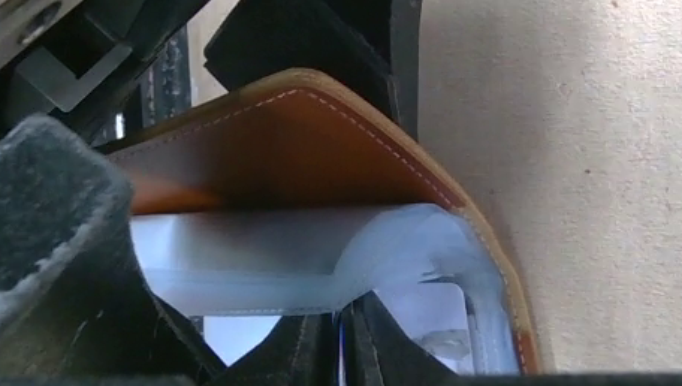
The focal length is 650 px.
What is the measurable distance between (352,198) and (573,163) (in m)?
0.057

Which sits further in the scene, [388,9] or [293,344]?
[388,9]

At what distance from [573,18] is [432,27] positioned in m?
0.037

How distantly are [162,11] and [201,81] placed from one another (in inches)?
5.19

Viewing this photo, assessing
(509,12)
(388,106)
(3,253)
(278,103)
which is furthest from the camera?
(509,12)

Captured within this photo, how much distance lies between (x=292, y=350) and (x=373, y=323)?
0.019 m

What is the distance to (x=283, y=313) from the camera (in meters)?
0.129

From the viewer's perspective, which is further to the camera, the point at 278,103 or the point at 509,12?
the point at 509,12

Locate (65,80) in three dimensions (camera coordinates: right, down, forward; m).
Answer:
(-0.043, -0.017, 0.099)

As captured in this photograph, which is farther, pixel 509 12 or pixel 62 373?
pixel 509 12

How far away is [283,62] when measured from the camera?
145 millimetres

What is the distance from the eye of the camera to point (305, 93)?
0.115 m

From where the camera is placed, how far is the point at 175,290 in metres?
0.139

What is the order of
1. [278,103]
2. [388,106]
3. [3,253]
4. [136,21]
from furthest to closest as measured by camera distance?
[388,106] → [278,103] → [136,21] → [3,253]

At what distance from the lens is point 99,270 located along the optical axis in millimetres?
62

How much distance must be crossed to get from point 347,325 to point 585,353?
0.078m

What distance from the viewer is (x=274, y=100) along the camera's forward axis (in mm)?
118

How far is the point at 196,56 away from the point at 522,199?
0.399ft

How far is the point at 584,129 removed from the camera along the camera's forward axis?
0.511 feet

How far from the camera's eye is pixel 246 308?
5.13 inches

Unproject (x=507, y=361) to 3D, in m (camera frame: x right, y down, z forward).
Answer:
(0.043, 0.043, 0.169)

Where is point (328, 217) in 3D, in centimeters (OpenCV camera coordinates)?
(-0.3, 0.5, 14.3)

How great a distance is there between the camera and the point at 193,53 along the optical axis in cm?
22.3
